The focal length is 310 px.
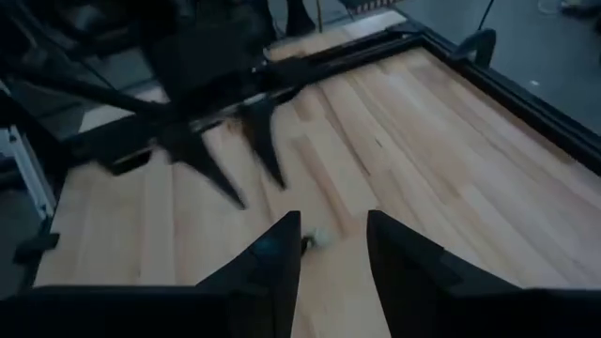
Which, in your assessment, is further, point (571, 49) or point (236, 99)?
point (571, 49)

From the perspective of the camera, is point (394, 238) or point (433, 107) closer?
point (394, 238)

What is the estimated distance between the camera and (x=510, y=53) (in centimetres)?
182.8

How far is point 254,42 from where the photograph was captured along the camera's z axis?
21.6 cm

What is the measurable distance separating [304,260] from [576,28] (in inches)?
97.17

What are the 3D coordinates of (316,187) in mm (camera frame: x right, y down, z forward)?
(21, 23, 434)

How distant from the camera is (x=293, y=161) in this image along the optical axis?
475 mm

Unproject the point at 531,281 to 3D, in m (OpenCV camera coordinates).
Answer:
(0.232, 0.111, 0.307)

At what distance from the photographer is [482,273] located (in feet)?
0.205

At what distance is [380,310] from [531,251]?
17.5cm

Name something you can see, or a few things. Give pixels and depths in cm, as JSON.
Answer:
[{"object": "small pale trinket", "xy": [319, 240], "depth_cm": 36.4}]

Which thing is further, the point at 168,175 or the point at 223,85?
the point at 168,175

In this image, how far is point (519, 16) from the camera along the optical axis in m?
2.080

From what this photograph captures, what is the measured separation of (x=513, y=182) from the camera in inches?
15.10

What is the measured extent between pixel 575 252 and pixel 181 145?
402 millimetres

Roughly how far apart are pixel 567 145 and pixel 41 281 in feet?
2.359

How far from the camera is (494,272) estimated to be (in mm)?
318

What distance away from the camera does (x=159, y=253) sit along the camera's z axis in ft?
1.328
